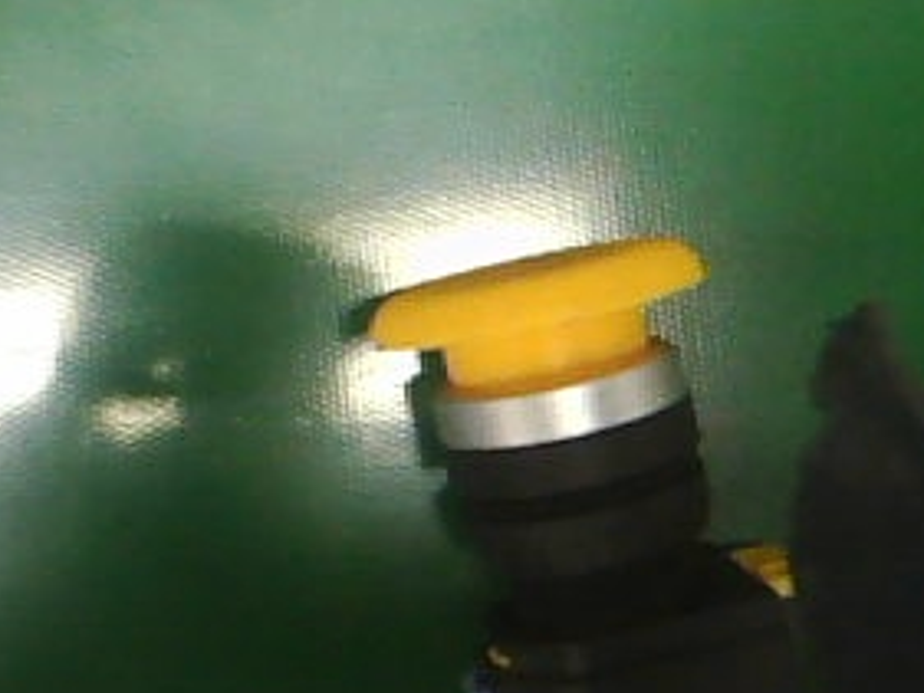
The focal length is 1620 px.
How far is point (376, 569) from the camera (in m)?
0.20
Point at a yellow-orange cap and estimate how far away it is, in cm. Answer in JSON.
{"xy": [557, 320], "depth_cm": 18.4}
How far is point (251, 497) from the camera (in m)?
0.20
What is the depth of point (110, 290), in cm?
19.7
